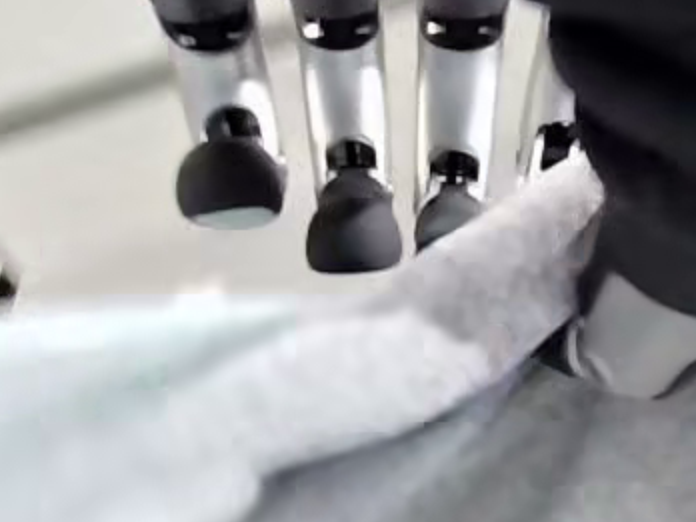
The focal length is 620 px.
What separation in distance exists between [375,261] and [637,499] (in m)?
0.087

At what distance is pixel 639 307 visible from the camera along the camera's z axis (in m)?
0.077

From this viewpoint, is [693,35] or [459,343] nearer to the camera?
[693,35]

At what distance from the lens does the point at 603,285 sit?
0.274 ft

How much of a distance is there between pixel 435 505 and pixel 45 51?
1.025 m

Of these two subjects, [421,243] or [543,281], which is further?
[421,243]

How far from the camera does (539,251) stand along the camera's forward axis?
0.325 ft

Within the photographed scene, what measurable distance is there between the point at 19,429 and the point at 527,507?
0.089 metres

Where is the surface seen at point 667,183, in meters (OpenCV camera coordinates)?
(0.033, -0.008, 0.061)

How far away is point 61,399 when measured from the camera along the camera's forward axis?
11.8 centimetres

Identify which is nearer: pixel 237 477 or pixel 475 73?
pixel 237 477

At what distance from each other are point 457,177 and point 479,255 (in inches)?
2.74

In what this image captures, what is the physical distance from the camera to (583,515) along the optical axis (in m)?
0.099

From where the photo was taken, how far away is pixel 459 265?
0.339 ft

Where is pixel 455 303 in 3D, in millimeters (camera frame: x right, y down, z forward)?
(18, 7, 102)

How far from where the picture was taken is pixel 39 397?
4.67 inches

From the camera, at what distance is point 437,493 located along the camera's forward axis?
0.106 metres

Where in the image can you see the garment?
(445, 385)
